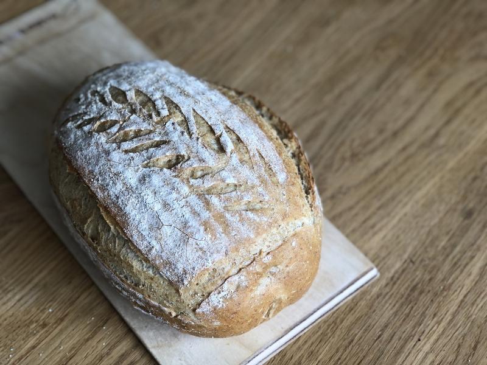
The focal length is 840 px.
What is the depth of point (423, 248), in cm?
70.0
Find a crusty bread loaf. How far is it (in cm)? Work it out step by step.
Pixel: (186, 197)
Endpoints: (79, 87), (293, 302)
Apparent size = sqrt((293 - 79)**2 + (302 - 87)**2) = 303 px
True size ~ 22.0 cm
Distance = focal length * true size / apparent size = 840 * 22.0 / 303 = 61.0 cm
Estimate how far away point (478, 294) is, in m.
0.672
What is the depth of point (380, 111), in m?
0.784
